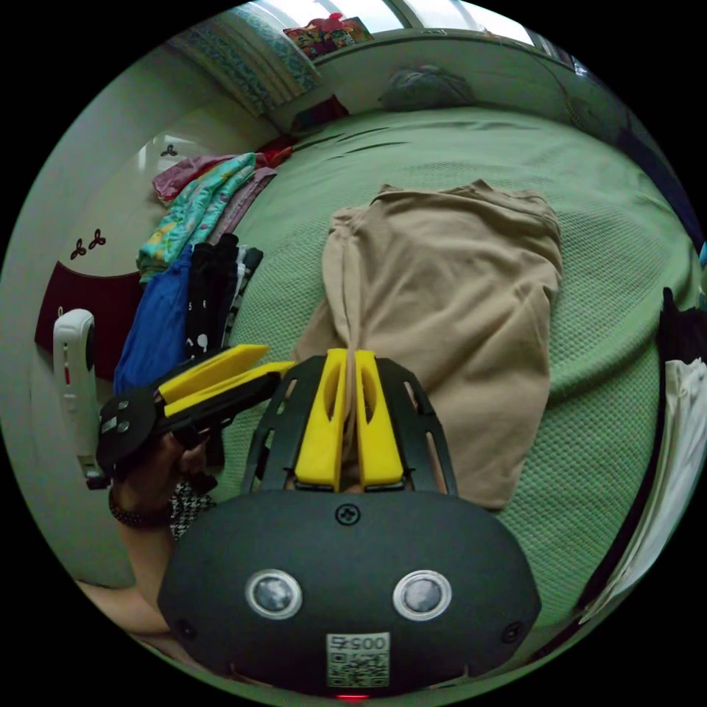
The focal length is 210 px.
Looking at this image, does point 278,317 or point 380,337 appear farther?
point 278,317

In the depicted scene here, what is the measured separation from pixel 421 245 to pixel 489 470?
0.22m

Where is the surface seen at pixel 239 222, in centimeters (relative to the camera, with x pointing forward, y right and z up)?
(53.9, -38.9, 45.6)

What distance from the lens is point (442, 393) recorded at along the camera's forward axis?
0.16 metres

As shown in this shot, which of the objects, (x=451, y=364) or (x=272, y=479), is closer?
(x=272, y=479)

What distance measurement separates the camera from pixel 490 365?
5.82 inches

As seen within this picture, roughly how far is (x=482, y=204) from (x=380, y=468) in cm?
27.3

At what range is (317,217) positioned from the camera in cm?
32.8

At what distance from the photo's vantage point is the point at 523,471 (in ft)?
0.42

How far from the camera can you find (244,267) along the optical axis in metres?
0.33

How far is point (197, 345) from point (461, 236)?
36.1 cm

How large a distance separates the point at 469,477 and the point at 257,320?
330 millimetres

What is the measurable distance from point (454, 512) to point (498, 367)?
0.14 meters

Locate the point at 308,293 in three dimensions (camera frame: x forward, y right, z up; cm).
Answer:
(26.7, -6.4, 8.8)

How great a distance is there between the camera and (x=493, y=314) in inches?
6.06

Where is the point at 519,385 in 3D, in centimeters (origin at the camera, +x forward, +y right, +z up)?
(13.3, 13.1, -2.2)

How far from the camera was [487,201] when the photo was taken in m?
0.17

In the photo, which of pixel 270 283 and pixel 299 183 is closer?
pixel 270 283

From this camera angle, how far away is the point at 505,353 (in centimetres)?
14.1

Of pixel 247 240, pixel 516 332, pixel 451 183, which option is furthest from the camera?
pixel 247 240

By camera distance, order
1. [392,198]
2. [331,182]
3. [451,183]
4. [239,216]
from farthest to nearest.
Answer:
[239,216]
[331,182]
[451,183]
[392,198]

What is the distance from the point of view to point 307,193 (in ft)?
1.30

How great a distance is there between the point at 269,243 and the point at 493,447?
48.5 cm
